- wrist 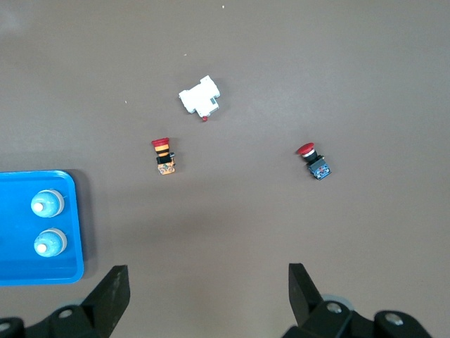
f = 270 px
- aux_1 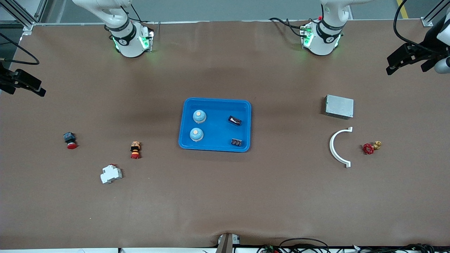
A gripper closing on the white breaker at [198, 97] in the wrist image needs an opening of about 76 mm.
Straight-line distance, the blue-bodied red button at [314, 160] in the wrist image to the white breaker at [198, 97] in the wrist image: 280 mm.
